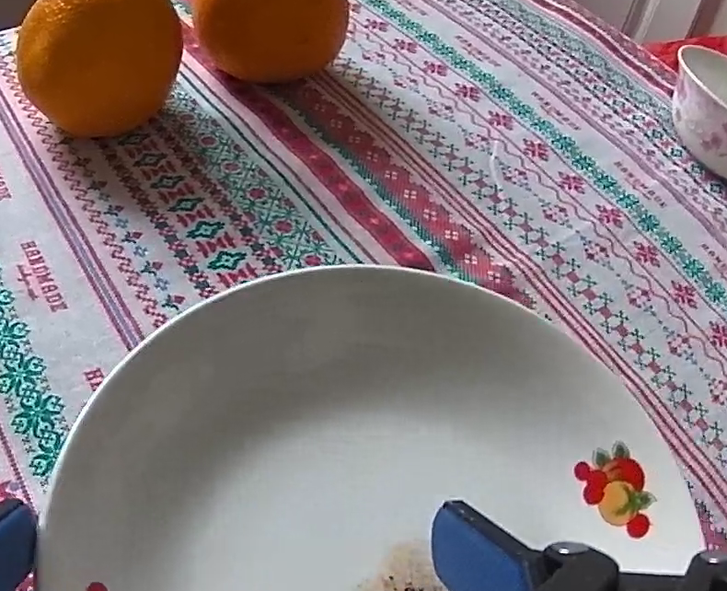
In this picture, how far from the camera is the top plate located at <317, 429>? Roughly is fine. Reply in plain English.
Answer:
The picture puts the top plate located at <317, 429> at a depth of 20 cm.
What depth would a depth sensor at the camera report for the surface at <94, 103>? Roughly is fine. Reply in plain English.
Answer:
Seen from the camera, the surface at <94, 103> lies at a depth of 28 cm.
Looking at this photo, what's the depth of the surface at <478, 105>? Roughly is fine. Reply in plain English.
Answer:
The depth of the surface at <478, 105> is 39 cm.
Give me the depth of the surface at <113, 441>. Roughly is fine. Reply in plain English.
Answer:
The distance between the lens and the surface at <113, 441> is 16 cm.
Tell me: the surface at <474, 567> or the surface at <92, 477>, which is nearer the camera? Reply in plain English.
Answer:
Comparing the surface at <474, 567> and the surface at <92, 477>, the smaller distance from the camera belongs to the surface at <474, 567>.
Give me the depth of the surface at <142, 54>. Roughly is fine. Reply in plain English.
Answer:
The camera is separated from the surface at <142, 54> by 28 cm.
